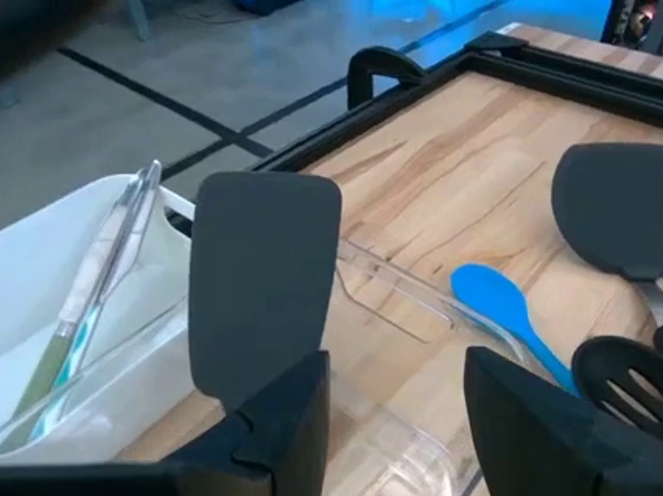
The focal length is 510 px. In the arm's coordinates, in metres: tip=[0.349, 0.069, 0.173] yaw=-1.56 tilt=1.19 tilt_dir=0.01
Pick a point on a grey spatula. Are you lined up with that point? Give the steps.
Grey spatula: pixel (265, 234)
Where the gripper would land if lowered straight down: below the image
Gap right in the image ~ -0.057 m
Gap up in the image ~ 0.140 m
Image right, in the arm's axes = (cos(yaw), sin(yaw)) = (cos(-1.56), sin(-1.56)) = (0.011, -1.000)
Image up, in the arm's axes = (-sin(yaw), cos(yaw)) = (1.000, 0.011)
Move = gap right * image right + gap up * image up = -0.057 * (0.011, -1.000) + 0.140 * (1.000, 0.011) = (0.139, 0.059) m
Target = tip + move = (0.349, 0.069) + (0.139, 0.059) = (0.488, 0.128) m
Length of the move = sqrt(0.139**2 + 0.059**2) = 0.151 m
Lined up (within 0.02 m)? 0.151 >= 0.02, so no
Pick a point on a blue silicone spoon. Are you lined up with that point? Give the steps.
Blue silicone spoon: pixel (486, 289)
Where the gripper would land if lowered straight down: below the image
Gap right in the image ~ 0.079 m
Gap up in the image ~ 0.193 m
Image right, in the arm's axes = (cos(yaw), sin(yaw)) = (cos(-1.56), sin(-1.56)) = (0.011, -1.000)
Image up, in the arm's axes = (-sin(yaw), cos(yaw)) = (1.000, 0.011)
Move = gap right * image right + gap up * image up = 0.079 * (0.011, -1.000) + 0.193 * (1.000, 0.011) = (0.194, -0.077) m
Target = tip + move = (0.349, 0.069) + (0.194, -0.077) = (0.543, -0.008) m
Length of the move = sqrt(0.194**2 + (-0.077)**2) = 0.209 m
Lined up (within 0.02 m)? 0.209 >= 0.02, so no
